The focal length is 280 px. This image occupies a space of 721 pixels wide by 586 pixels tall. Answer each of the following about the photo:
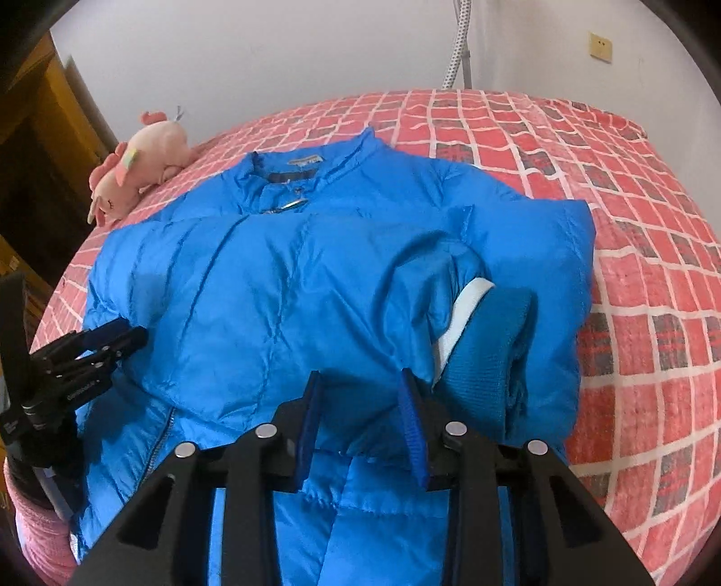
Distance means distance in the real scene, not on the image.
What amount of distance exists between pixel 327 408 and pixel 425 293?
0.209ft

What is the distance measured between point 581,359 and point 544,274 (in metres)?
0.064

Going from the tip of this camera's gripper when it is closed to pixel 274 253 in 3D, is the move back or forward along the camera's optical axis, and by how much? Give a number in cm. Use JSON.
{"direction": "forward", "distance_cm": 2.0}

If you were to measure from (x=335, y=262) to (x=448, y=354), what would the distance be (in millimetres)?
67

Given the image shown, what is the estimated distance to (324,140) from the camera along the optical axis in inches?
12.93

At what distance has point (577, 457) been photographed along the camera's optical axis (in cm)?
9.8

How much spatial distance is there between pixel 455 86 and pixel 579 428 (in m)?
0.752

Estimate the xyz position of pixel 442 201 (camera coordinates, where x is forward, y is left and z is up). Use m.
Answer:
(0.190, -0.061, 0.080)

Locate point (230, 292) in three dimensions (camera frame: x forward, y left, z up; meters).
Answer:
(0.147, 0.075, 0.009)

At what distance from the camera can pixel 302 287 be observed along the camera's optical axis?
0.437 feet

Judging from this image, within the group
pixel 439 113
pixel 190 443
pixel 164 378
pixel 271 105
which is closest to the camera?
pixel 190 443

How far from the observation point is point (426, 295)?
11.2cm

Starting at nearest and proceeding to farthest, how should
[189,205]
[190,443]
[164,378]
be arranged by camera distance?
[190,443] < [164,378] < [189,205]

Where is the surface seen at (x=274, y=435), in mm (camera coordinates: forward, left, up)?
(72, 25, -37)

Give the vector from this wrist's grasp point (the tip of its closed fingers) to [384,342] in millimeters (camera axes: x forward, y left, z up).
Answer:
(-16, -9, 22)

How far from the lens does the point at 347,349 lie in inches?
4.58

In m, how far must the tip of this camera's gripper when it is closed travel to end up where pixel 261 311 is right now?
0.063

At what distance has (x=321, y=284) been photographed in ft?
0.426

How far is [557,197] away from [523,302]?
169mm

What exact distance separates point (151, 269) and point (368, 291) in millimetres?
204

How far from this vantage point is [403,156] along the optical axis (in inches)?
9.12

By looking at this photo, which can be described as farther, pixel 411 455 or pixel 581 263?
pixel 581 263

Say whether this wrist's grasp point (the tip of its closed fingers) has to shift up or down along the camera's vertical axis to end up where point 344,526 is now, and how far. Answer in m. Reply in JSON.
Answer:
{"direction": "down", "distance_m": 0.058}

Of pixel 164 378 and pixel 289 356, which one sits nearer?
pixel 289 356

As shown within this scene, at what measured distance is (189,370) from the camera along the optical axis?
0.443 feet

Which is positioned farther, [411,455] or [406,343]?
[406,343]

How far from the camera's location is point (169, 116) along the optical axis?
16.23 inches
